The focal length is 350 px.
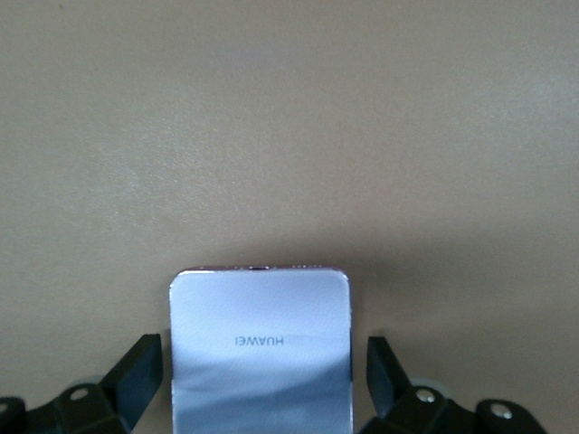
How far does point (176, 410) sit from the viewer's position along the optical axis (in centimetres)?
13.9

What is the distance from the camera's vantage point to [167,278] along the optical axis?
158 millimetres

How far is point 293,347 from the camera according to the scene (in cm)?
14.2

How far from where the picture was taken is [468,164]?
162 millimetres

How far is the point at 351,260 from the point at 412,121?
7.0 cm

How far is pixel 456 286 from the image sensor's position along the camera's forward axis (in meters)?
0.16

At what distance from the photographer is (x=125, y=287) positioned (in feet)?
0.52

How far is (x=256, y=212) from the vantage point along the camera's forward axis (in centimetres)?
15.9

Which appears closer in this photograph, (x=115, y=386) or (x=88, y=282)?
(x=115, y=386)

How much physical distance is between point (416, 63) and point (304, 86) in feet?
0.18

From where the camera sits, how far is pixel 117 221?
15.8cm

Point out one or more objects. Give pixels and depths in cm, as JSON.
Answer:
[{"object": "phone", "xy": [260, 316], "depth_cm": 14.2}]

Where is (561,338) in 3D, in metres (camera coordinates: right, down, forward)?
(0.125, 0.056, 0.160)

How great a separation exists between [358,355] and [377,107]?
0.12 meters

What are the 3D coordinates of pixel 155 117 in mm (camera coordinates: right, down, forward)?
(-63, -46, 160)

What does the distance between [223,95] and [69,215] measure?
0.09m
